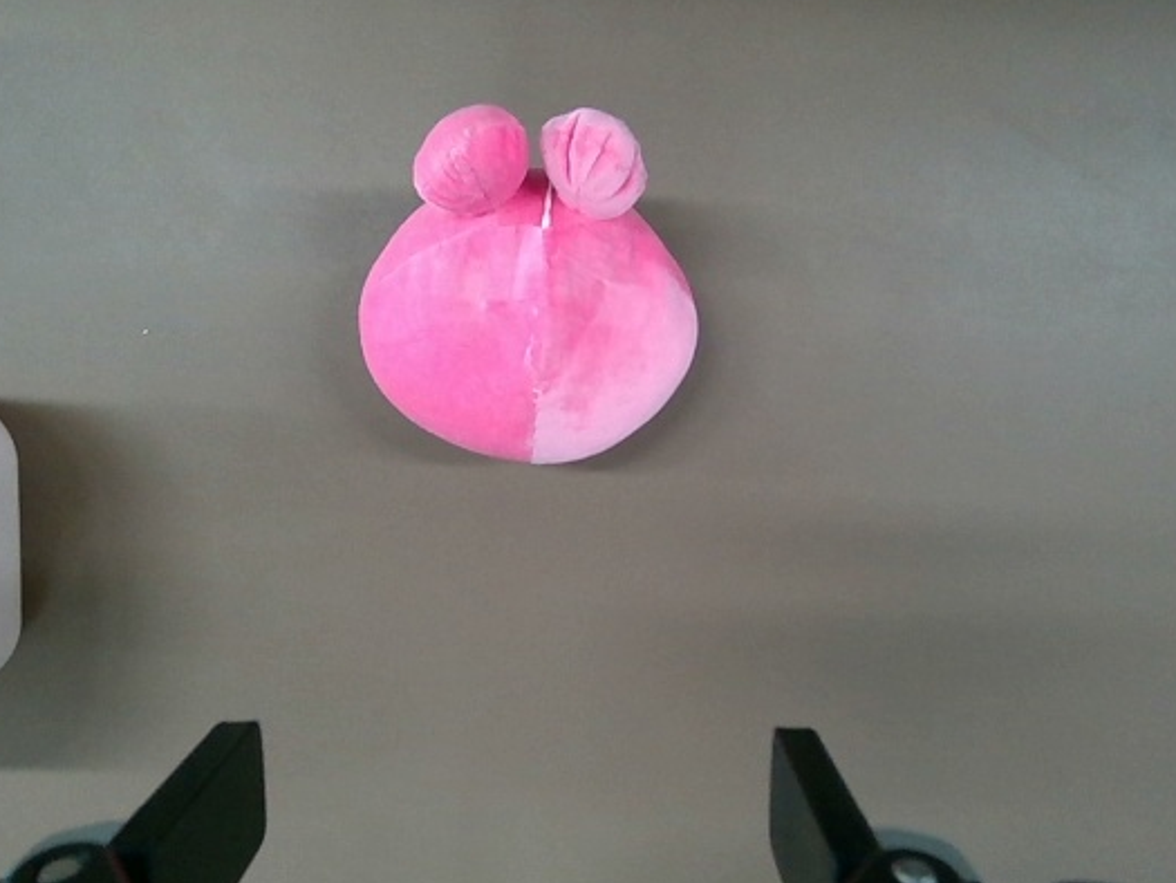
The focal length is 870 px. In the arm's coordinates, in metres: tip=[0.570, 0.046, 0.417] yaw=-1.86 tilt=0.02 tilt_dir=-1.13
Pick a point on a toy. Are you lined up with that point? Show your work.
Toy: pixel (525, 308)
Going straight down, the gripper lands at: (552, 459)
Error right in the picture ≈ -0.010 m
Error up in the picture ≈ 0.094 m
Picture right, in the arm's axes = (cos(yaw), sin(yaw)) = (cos(-1.86), sin(-1.86)) = (-0.285, -0.958)
Picture up, in the arm's axes = (-sin(yaw), cos(yaw)) = (0.958, -0.285)
Move = error right × picture right + error up × picture up = -0.010 × (-0.285, -0.958) + 0.094 × (0.958, -0.285) = (0.093, -0.017) m
Goal = tip + move = (0.570, 0.046) + (0.093, -0.017) = (0.663, 0.029) m
Length of the move = √(0.093² + (-0.017)²) = 0.095 m
Lined up (within 0.02 m)? 0.095 ≥ 0.02, so no
